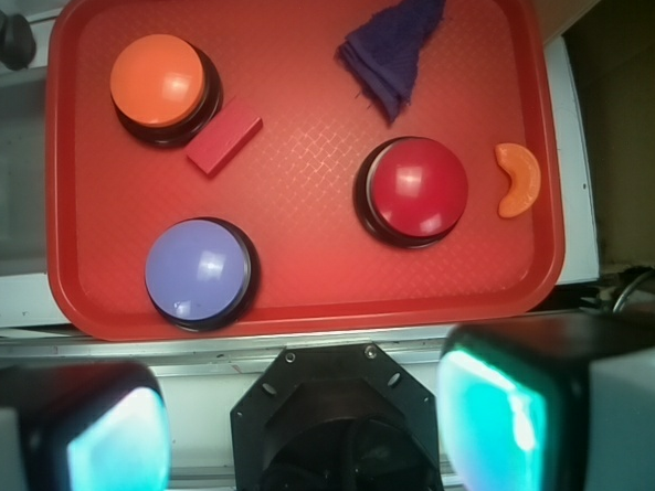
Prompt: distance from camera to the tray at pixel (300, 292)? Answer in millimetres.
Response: Roughly 291 mm

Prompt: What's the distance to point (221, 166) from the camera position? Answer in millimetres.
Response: Roughly 285 mm

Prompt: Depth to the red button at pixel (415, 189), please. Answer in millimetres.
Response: Roughly 267 mm

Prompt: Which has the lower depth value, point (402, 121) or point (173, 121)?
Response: Point (173, 121)

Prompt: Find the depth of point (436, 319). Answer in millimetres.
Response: Roughly 291 mm

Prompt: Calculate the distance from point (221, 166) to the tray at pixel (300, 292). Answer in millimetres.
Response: Roughly 119 mm

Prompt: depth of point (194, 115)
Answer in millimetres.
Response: Roughly 269 mm

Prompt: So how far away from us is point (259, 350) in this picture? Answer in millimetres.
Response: Roughly 283 mm

